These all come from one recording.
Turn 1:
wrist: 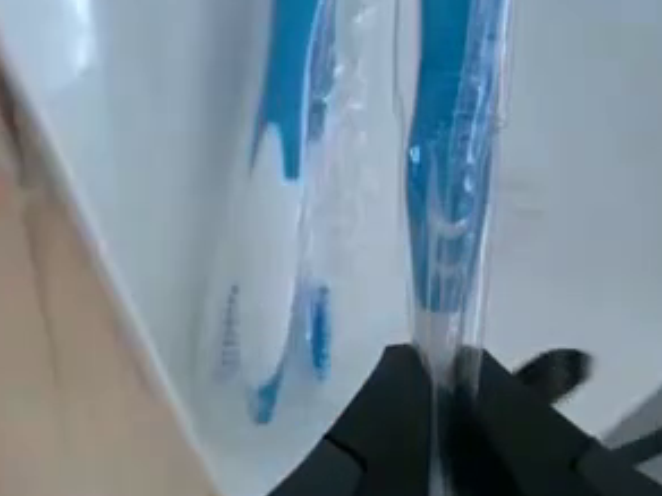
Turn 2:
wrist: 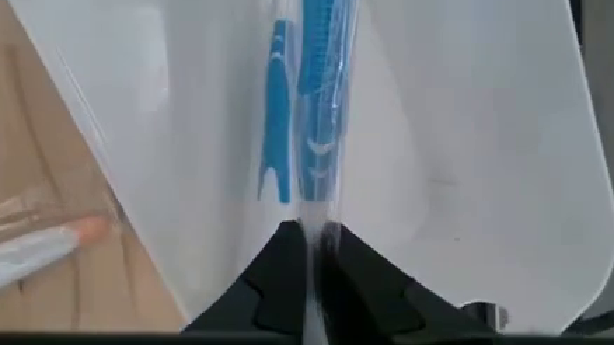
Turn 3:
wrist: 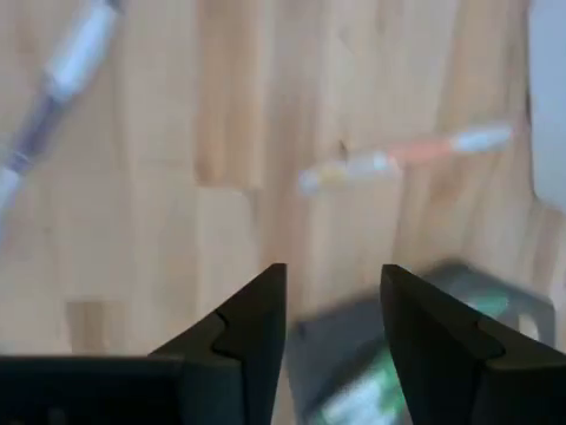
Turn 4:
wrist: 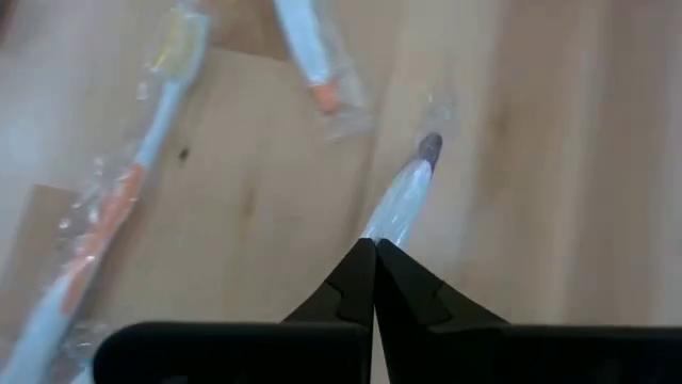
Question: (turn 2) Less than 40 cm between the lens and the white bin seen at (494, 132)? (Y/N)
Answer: Y.

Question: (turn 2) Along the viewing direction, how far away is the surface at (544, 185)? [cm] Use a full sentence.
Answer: Judging by eye, the surface at (544, 185) is 17.0 cm from the camera.

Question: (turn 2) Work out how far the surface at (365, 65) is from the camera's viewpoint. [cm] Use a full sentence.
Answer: From the lens, the surface at (365, 65) is about 19.0 cm away.

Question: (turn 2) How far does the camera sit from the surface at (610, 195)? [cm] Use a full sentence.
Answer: The photo places the surface at (610, 195) at a depth of 15.7 cm.

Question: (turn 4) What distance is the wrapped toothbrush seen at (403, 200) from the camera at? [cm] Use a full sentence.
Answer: Seen from the camera, the wrapped toothbrush seen at (403, 200) lies at a depth of 14.0 cm.

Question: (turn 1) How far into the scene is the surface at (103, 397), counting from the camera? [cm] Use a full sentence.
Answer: Looking through the camera, the surface at (103, 397) is about 18.7 cm away.

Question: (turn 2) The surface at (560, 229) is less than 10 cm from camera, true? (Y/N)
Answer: N.

